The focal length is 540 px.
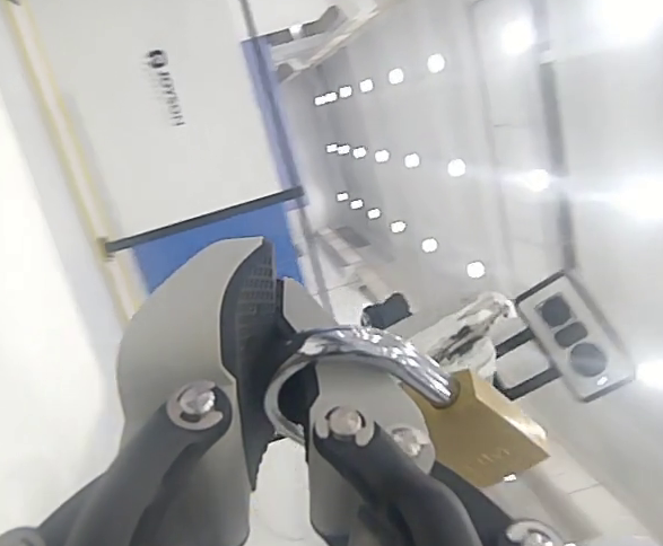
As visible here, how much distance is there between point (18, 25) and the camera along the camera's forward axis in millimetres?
2728

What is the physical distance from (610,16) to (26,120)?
439.8 cm

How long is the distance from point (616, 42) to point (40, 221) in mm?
5049

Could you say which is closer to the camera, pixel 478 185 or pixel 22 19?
pixel 22 19

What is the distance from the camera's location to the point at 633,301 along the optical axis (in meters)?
5.212

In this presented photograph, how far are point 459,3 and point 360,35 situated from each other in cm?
229.8

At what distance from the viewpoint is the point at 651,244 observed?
4.851m

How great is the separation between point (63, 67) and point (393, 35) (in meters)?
5.524

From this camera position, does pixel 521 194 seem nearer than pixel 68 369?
No

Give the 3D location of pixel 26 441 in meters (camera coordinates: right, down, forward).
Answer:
(-0.254, 0.141, 0.425)

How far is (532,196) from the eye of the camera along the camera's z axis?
599.5 cm

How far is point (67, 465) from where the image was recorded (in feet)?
1.618

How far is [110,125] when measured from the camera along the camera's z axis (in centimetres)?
291.3

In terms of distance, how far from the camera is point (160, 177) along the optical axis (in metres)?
3.033

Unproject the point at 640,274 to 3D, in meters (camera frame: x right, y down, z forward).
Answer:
(2.803, 0.017, 5.028)

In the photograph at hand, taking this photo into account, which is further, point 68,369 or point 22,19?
point 22,19

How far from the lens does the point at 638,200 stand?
480.3 centimetres
